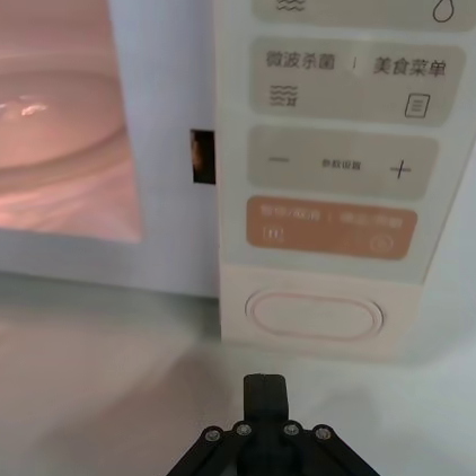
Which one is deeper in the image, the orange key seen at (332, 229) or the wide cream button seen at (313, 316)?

wide cream button

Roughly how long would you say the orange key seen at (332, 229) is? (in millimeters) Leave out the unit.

58

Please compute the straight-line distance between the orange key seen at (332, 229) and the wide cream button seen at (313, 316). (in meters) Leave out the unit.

0.046

